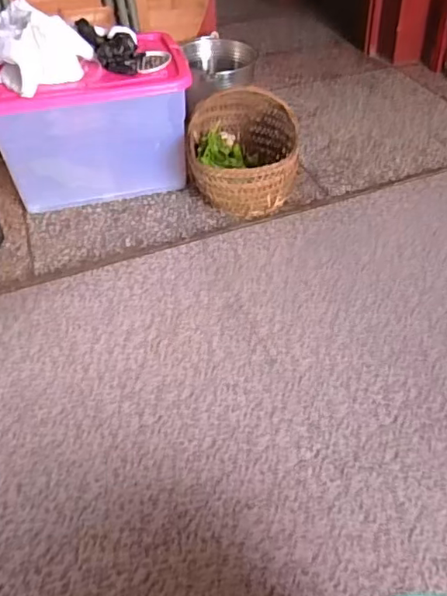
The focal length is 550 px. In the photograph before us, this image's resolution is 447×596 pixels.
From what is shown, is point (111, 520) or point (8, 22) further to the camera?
point (8, 22)

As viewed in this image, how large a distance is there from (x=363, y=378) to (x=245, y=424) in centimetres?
29.2

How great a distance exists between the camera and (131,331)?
1.407 meters

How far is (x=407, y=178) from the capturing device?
184.4 cm

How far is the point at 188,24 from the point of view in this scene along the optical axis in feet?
6.764

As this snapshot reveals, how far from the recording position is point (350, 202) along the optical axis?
1.743 metres

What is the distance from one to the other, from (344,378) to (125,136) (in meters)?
1.036

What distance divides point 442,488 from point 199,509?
46.8cm

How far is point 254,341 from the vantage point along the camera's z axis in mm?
1359

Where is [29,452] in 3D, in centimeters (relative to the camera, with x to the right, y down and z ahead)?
(-38.7, 30.8, 117.8)

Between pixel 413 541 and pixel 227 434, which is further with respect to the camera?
pixel 227 434

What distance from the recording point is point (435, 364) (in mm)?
1277

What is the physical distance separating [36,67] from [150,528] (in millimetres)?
1216

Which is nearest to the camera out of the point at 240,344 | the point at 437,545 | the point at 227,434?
the point at 437,545

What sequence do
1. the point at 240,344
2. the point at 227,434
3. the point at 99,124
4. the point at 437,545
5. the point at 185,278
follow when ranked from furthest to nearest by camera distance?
the point at 99,124
the point at 185,278
the point at 240,344
the point at 227,434
the point at 437,545

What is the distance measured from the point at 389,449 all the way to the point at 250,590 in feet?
1.249

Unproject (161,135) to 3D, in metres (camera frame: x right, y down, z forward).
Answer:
(-0.197, -0.517, 1.733)

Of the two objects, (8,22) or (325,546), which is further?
(8,22)

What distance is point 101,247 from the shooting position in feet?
5.429

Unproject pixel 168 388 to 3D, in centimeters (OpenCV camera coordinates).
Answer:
(-12.0, 19.9, 127.2)

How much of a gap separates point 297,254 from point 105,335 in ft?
1.876

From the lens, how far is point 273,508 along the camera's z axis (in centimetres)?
106.5

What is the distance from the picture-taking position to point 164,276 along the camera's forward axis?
1.540 metres
